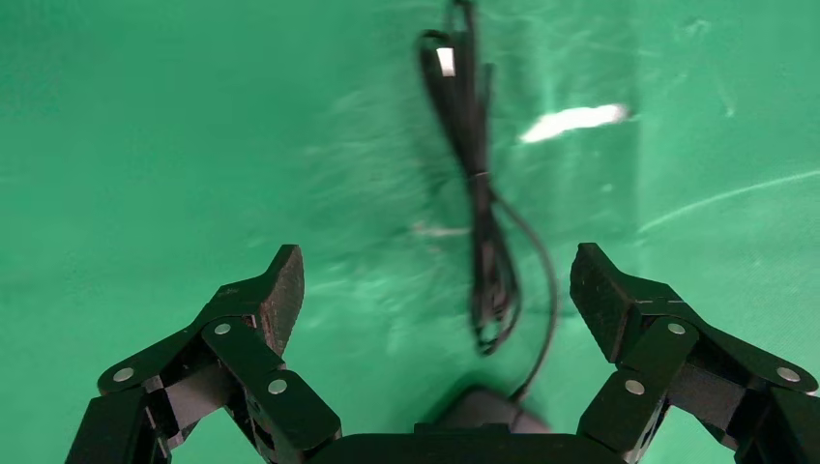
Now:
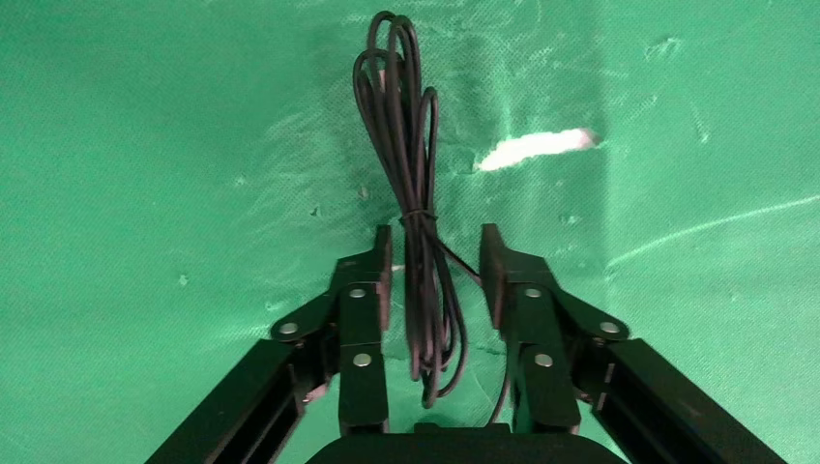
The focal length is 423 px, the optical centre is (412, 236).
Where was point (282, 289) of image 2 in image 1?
[341, 251]
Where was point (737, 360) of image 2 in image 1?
[760, 322]
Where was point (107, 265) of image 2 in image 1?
[188, 227]
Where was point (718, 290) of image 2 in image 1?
[743, 255]
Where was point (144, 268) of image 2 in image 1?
[220, 230]
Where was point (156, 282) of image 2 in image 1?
[230, 244]
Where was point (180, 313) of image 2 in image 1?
hidden
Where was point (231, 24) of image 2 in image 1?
[304, 9]
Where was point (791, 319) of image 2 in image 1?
[812, 284]
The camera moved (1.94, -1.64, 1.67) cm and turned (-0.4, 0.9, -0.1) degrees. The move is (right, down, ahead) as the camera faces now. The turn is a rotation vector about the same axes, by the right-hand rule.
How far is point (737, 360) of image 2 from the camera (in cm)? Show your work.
Same point in image 1: (760, 322)
Lens distortion: small
Without the rotation = (760, 322) rotated by (0.4, -0.9, 0.1) degrees = (748, 318)
Disparity in y = 318 - 360 = -42 px
Pixels from centre = 318 - 236 = 82 px
Depth = (focal length * move down - pixels from centre * move ahead) / disparity = (423 * (-1.64) - 82 * 1.67) / (-42) = (-693.72 - 136.94) / (-42) = -830.66 / (-42) = 19.8 cm
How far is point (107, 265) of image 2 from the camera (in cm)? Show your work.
Same point in image 1: (188, 227)
Lens distortion: small
Without the rotation = (188, 227) rotated by (0.4, -0.9, 0.1) degrees = (179, 224)
Disparity in x = 179 - 107 = 72 px
Pixels from centre = 179 - 412 = -233 px
Depth = (focal length * move right - pixels from centre * move ahead) / disparity = (423 * 1.94 - (-233) * 1.67) / 72 = (820.62 - (-389.11)) / 72 = 1209.73 / 72 = 16.8 cm
